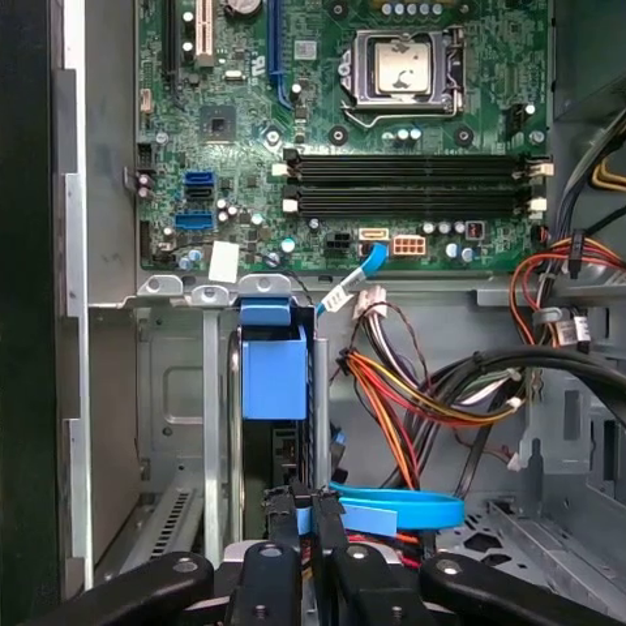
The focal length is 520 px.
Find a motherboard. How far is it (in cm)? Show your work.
Pixel: (313, 131)
Opposite edges: (138, 136), (547, 136)
Apparent size = 547 - 138 = 409 px
Actual size ≈ 24.5 cm
Distance = focal length · actual size / apparent size = 520 · 24.5 / 409 = 31.1 cm
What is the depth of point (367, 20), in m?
0.307
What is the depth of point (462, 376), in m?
0.272
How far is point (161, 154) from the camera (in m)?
0.310
